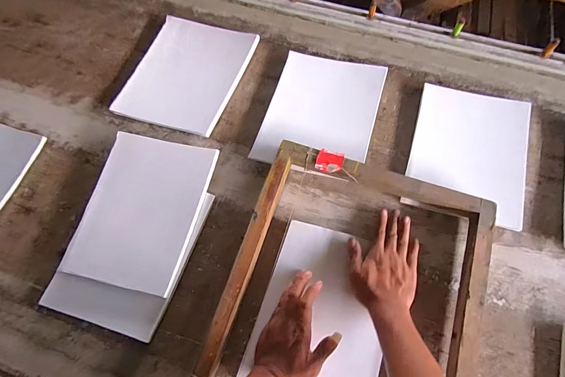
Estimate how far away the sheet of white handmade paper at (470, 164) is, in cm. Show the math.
Edge pixels: (521, 101), (497, 226)
Actual span ≈ 25.5 cm
Span in the image = √((521 - 497)² + (226 - 101)²) = 127 px
Focal length ≈ 320 px
Distance from the camera = focal length · actual span / span in the image = 320 · 25.5 / 127 = 64.3 cm
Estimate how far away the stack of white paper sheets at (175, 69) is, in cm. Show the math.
Edge pixels: (109, 110), (259, 38)
Actual span ≈ 37.4 cm
Span in the image = √((259 - 109)² + (110 - 38)²) = 166 px
Distance from the camera = focal length · actual span / span in the image = 320 · 37.4 / 166 = 72.1 cm
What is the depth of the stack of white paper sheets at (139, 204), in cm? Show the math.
Edge pixels: (165, 141), (112, 285)
Actual span ≈ 28.7 cm
Span in the image = √((165 - 112)² + (285 - 141)²) = 153 px
Distance from the camera = focal length · actual span / span in the image = 320 · 28.7 / 153 = 60.0 cm
